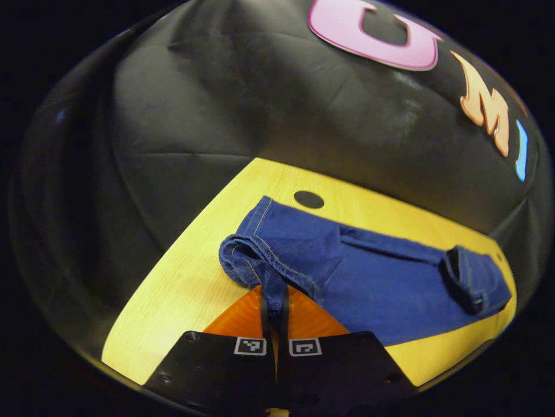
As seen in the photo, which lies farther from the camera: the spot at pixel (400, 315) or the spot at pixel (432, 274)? spot at pixel (432, 274)
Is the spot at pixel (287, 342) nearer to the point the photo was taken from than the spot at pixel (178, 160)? yes
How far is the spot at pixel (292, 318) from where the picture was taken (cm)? 9.1
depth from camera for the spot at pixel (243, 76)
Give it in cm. 30.4
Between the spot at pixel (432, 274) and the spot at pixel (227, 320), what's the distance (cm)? 33.5
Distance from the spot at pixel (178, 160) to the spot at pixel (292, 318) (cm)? 49.7
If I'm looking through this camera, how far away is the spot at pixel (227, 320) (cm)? 8.6
